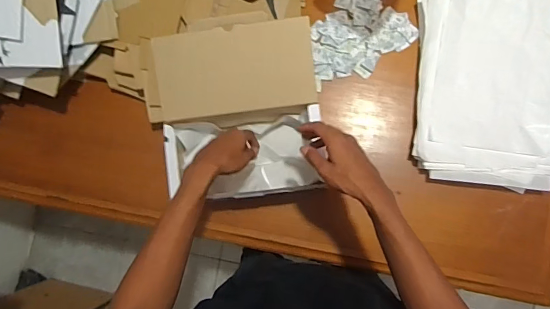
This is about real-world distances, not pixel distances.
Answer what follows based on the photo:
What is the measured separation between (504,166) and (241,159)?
478mm

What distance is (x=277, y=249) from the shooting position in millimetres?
756

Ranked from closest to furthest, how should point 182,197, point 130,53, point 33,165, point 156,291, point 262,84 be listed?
point 156,291, point 182,197, point 262,84, point 130,53, point 33,165

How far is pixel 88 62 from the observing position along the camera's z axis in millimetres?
777

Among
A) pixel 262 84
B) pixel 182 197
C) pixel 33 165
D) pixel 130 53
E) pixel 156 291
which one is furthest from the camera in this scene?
pixel 33 165

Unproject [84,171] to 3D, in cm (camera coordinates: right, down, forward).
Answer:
(-41.2, 3.9, 84.1)

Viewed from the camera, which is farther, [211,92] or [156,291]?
[211,92]

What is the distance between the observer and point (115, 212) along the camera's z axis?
0.805 m

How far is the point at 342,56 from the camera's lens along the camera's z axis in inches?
30.27

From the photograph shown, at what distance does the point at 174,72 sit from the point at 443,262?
1.987 ft

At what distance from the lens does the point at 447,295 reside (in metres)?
0.446

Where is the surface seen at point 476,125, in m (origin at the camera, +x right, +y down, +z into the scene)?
(0.379, -0.053, 0.718)

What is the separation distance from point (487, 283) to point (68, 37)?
35.14 inches

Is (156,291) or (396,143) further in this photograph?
(396,143)

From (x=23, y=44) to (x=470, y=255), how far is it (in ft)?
2.876

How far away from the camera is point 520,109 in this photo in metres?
0.709

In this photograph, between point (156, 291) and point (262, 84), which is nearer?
point (156, 291)

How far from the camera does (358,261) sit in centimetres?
71.1

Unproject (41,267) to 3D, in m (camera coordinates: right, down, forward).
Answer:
(-0.947, 0.464, 1.562)

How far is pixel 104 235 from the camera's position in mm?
1601

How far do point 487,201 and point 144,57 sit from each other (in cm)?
70.3

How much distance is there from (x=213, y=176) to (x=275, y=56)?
25.0 centimetres

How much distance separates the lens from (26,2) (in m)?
0.664
